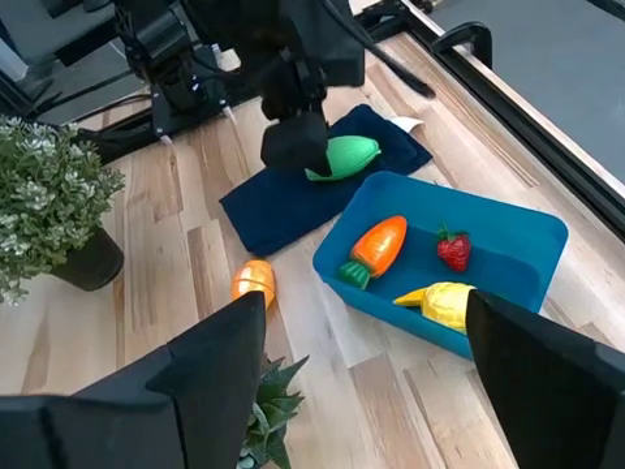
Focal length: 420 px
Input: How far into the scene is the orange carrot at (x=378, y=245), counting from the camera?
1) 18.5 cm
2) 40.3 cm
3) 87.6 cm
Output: 2
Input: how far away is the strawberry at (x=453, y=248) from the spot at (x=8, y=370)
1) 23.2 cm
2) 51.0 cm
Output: 2
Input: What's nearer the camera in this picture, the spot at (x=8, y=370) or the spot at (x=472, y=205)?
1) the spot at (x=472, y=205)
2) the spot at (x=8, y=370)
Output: 1
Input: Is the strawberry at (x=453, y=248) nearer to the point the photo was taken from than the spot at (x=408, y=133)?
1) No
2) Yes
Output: 2
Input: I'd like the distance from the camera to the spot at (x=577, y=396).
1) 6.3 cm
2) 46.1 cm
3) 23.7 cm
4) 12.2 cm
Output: 1
